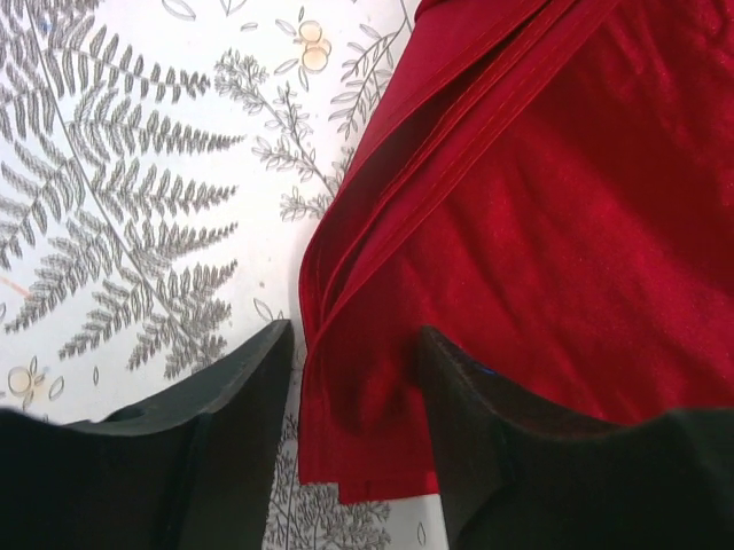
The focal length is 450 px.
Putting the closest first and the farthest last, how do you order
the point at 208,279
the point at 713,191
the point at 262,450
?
the point at 262,450
the point at 208,279
the point at 713,191

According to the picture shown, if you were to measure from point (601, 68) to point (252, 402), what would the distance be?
176 millimetres

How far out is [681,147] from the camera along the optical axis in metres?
0.172

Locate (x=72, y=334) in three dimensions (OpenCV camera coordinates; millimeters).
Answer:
(-91, 17, 142)

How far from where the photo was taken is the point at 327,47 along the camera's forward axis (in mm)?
162

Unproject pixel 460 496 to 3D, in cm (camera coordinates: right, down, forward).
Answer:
(2.0, 4.2, 8.6)

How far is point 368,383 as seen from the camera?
0.150m

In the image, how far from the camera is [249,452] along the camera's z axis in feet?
0.301

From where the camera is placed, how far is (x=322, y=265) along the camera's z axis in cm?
15.0

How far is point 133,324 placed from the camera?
14.5 cm

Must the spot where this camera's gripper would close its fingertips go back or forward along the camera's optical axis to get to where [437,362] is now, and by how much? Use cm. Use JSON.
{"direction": "back", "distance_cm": 3.9}

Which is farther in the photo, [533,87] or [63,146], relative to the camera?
[63,146]

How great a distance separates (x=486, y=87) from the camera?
123 millimetres

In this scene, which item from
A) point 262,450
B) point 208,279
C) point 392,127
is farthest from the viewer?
point 208,279

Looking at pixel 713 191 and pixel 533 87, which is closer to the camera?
pixel 533 87

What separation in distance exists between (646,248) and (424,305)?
0.090 meters

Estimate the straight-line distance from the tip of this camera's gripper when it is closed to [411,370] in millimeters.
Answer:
24

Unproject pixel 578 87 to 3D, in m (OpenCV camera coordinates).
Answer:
(0.084, -0.073, 0.169)

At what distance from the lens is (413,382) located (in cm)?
15.3

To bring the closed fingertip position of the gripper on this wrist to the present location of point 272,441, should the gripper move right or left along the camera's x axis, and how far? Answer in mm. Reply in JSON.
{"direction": "left", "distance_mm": 21}

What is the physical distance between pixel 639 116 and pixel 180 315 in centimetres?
18.5

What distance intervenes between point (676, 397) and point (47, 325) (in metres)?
0.220

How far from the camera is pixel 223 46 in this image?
0.156 meters

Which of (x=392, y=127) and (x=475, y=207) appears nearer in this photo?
(x=392, y=127)

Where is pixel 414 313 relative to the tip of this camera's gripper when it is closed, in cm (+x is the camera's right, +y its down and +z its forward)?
(2.1, -0.6, 0.4)

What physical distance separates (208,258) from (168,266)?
1.3 cm

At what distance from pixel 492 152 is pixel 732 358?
12.2 cm
